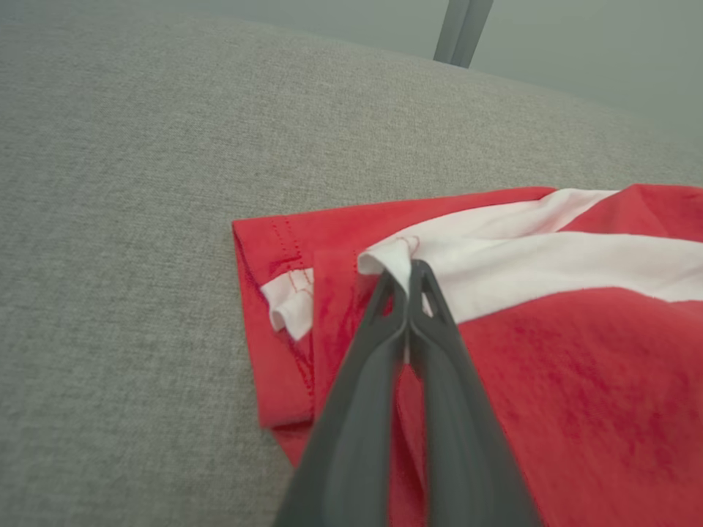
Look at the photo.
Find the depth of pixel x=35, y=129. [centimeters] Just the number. 17.2
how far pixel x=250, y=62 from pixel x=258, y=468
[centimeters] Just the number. 23.5
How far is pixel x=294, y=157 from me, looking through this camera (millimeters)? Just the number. 180
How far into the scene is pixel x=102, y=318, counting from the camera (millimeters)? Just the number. 124
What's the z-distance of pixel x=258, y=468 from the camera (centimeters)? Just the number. 10.4
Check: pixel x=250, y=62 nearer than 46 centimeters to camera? yes
